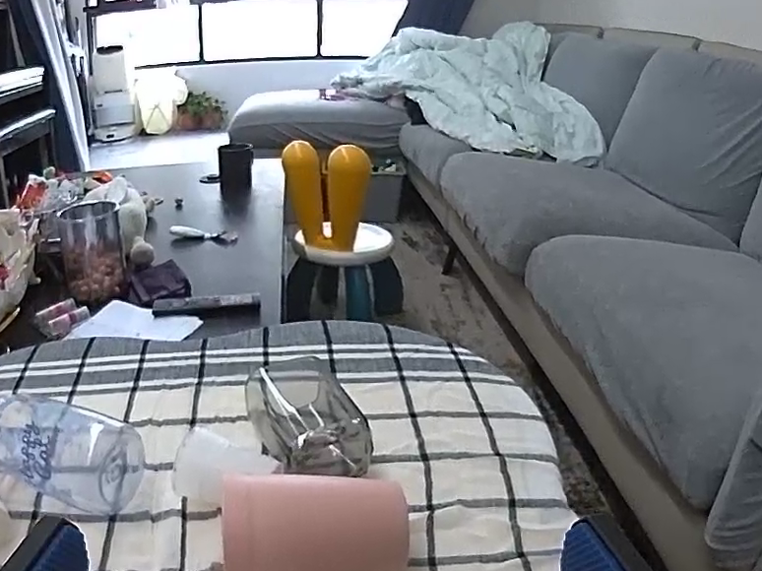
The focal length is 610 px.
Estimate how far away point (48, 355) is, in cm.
58.6
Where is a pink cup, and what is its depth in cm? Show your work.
Position in the image: (290, 530)
Endpoints: (222, 534), (409, 534)
Size in pixels = 409 - 222 = 187 px
Actual size ~ 10.4 cm
Distance from the camera = focal length * actual size / size in pixels = 610 * 10.4 / 187 = 33.9 cm
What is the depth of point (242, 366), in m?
0.569
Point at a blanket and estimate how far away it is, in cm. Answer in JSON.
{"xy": [476, 91], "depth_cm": 218.6}
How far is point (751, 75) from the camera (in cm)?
120.7
